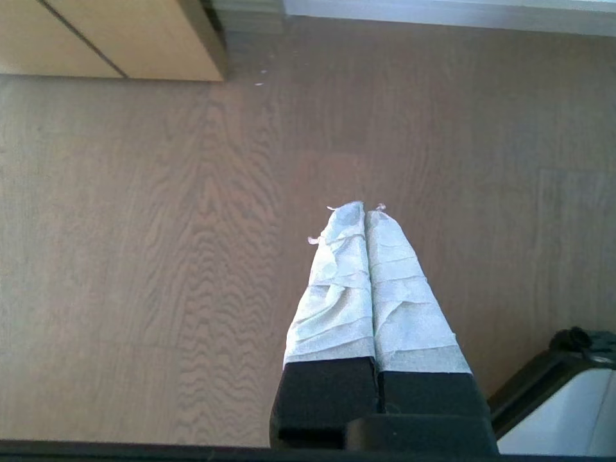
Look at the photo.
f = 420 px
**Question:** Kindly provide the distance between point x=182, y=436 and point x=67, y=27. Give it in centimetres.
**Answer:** The distance is about 58.5 cm.

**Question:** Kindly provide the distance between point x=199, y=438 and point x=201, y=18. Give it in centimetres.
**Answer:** The distance is about 59.2 cm.

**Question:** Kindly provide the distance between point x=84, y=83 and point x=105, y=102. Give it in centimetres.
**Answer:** The distance is about 4.8 cm.

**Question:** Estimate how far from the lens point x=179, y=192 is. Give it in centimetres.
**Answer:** Somewhere near 66.3 cm.

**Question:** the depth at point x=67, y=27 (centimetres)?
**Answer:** It's roughly 53.3 cm from the lens.

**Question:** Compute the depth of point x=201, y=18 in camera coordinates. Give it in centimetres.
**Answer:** Maybe 53.9 cm.

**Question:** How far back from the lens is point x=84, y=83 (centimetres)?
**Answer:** I'd estimate 68.5 cm.

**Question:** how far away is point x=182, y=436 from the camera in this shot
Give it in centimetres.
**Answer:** Roughly 63.1 cm.

